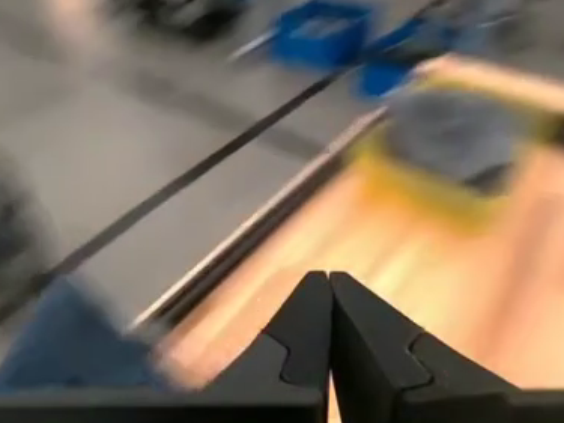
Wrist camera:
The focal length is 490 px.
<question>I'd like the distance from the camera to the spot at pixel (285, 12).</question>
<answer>9.7 feet</answer>
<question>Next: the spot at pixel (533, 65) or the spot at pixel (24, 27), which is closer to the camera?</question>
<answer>the spot at pixel (533, 65)</answer>
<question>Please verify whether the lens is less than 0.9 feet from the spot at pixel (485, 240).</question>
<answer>no</answer>
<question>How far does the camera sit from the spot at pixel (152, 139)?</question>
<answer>7.8 feet</answer>
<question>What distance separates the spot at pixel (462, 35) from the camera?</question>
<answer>7.9 feet</answer>
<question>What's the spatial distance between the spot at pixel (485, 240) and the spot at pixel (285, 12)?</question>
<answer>8.9 feet</answer>
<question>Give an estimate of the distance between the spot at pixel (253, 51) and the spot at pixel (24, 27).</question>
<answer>5.8 feet</answer>
